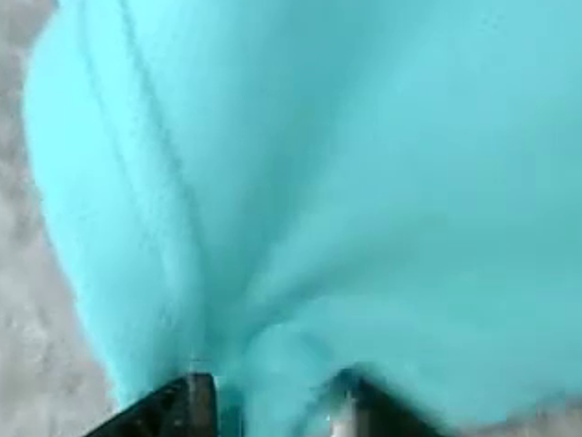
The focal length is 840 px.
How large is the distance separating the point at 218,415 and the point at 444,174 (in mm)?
54

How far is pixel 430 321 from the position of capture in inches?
5.68

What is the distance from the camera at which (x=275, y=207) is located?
13.8 centimetres

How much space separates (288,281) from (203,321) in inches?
0.63

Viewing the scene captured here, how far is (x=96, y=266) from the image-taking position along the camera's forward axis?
0.135 metres

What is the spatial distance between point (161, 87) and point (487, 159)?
5.5 centimetres

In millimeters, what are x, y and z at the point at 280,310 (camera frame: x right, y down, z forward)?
(-2, 16, 143)

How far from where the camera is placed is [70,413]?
155 mm

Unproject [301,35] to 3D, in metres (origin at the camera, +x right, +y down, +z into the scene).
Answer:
(0.001, -0.028, 0.131)

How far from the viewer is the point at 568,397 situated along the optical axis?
14.9 cm

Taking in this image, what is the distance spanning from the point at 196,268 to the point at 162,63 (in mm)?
33

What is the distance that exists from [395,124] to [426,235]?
19 millimetres

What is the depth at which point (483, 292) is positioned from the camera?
14.5 cm

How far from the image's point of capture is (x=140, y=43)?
12.6 centimetres

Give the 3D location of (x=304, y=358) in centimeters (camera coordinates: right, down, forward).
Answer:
(0.2, 2.4, 14.2)

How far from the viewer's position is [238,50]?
12.9cm

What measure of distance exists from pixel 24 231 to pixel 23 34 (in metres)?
0.034

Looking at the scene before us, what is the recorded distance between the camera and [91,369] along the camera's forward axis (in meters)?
0.154
